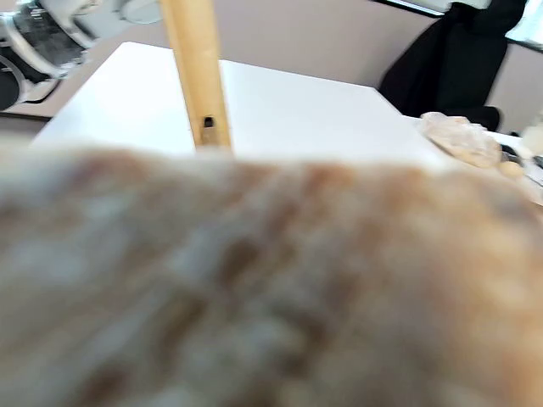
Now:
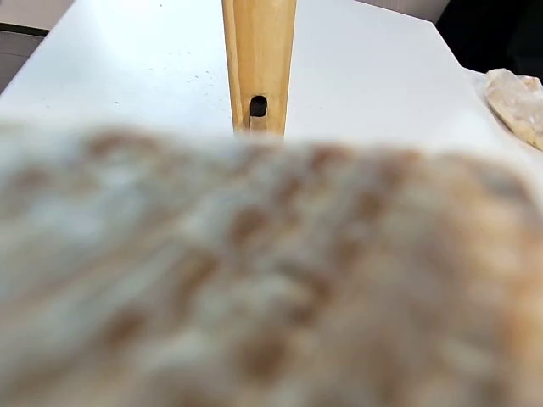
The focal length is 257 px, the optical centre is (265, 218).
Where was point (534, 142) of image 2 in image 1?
[472, 161]
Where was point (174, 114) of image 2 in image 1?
[180, 151]
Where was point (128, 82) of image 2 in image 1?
[141, 131]
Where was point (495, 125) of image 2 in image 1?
[437, 151]
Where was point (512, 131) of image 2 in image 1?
[452, 155]
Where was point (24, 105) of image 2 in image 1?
[54, 147]
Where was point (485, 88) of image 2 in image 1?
[423, 127]
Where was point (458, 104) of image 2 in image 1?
[404, 139]
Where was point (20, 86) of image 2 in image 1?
[49, 133]
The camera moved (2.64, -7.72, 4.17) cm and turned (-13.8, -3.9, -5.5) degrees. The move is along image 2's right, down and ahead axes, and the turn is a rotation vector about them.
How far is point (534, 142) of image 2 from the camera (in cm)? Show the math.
Match in image 1: (472, 161)
Lens distortion: small
With the camera's turn undone = (472, 161) rotated by (13.8, 3.9, 5.5) degrees = (530, 110)
Shift in y = 110 - 142 = -32 px
Pixels from centre = 110 - 218 = -108 px
Depth = (focal length × move down - pixels from centre × move ahead) / shift = (257 × (-7.72) - (-108) × 4.17) / (-32) = (-1984.04 - (-450.36)) / (-32) = -1533.68 / (-32) = 47.9 cm
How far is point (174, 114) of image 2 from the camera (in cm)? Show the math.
Match in image 1: (180, 151)
Lens distortion: small
With the camera's turn undone = (180, 151) rotated by (13.8, 3.9, 5.5) degrees = (202, 73)
Shift in y = 73 - 114 = -41 px
Pixels from centre = 73 - 218 = -145 px
Depth = (focal length × move down - pixels from centre × move ahead) / shift = (257 × (-7.72) - (-145) × 4.17) / (-41) = (-1984.04 - (-604.65)) / (-41) = -1379.39 / (-41) = 33.6 cm
